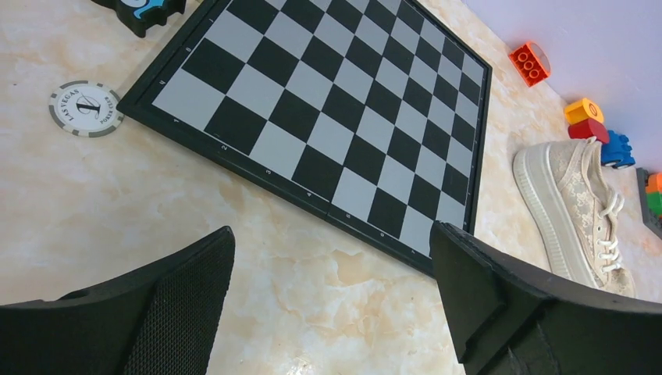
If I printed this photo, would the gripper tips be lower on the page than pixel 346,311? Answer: No.
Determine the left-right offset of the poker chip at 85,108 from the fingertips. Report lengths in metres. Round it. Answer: Should be 0.16 m to the left.
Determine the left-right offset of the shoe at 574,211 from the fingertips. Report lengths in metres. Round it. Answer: Should be 0.28 m to the right.
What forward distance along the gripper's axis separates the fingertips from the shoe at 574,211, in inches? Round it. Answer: 6 in along the approach axis.
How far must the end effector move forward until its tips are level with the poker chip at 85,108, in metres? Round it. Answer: 0.10 m from the fingertips.
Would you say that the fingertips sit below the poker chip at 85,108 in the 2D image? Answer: Yes.
